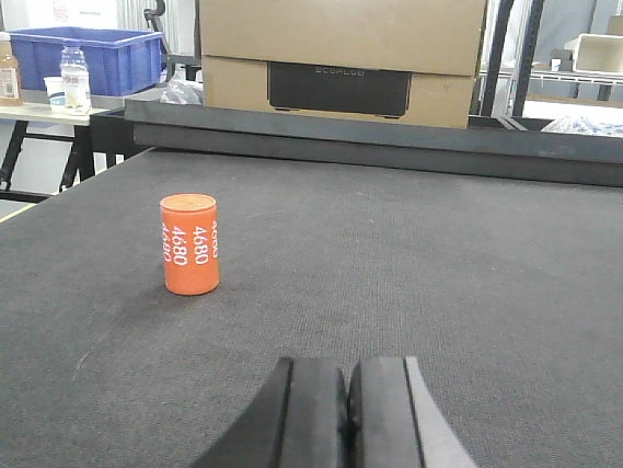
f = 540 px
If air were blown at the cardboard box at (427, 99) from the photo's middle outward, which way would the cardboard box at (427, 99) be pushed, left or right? right
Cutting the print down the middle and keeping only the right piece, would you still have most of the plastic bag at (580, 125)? yes
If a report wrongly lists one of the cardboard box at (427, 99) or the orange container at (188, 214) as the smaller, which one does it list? the cardboard box
